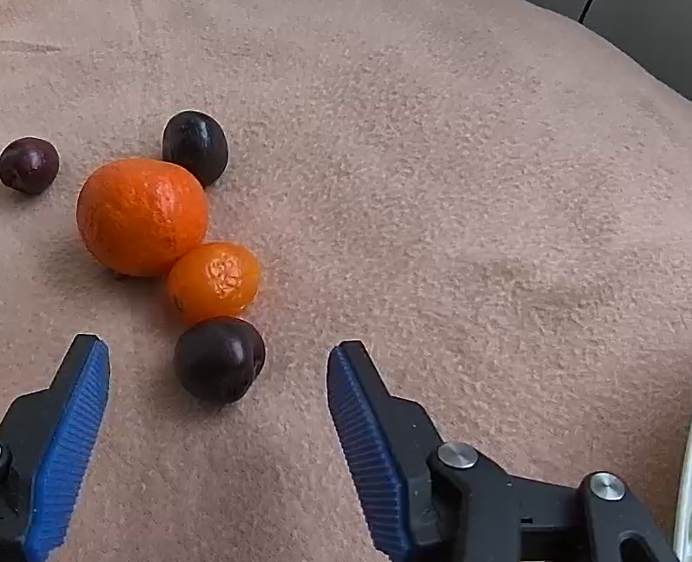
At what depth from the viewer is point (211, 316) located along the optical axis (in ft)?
0.48

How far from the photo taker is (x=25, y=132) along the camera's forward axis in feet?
0.63

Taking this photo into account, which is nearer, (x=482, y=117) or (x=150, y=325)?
(x=150, y=325)

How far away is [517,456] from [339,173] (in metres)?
0.11

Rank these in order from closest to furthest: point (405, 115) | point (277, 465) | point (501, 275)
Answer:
point (277, 465) → point (501, 275) → point (405, 115)

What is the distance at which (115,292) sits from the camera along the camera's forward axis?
156mm

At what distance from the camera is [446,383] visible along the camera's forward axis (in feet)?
0.49

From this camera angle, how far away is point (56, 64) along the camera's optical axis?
0.712ft

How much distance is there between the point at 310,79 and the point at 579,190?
119mm

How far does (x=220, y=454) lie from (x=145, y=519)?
0.088ft

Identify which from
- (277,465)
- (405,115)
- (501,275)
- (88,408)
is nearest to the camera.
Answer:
(88,408)

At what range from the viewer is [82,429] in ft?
0.30

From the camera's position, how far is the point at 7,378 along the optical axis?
0.14 metres

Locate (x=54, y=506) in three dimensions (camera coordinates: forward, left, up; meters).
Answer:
(0.070, 0.043, -0.037)

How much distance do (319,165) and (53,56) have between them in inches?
6.07

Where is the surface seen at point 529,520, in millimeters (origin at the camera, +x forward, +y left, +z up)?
(75, -31, -37)

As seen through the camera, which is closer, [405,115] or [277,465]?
[277,465]

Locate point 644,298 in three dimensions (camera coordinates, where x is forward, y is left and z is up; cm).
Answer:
(16.7, -10.6, -0.9)

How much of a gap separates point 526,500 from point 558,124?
0.561 ft

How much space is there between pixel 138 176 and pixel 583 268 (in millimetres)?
146

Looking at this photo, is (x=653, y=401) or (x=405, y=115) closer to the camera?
(x=653, y=401)

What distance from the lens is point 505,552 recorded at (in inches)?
2.47

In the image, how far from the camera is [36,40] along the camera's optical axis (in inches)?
8.95
